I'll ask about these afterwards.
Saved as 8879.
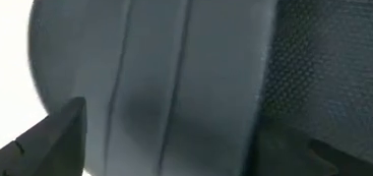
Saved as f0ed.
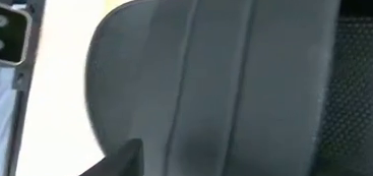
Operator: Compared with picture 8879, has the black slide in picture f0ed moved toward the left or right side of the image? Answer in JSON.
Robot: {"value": "right"}
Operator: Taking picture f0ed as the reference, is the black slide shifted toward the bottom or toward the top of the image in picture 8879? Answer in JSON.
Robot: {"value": "toward the top"}
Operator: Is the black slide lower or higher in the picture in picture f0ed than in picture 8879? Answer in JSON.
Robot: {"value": "lower"}
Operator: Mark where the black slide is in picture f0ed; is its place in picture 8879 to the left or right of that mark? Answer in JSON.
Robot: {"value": "left"}
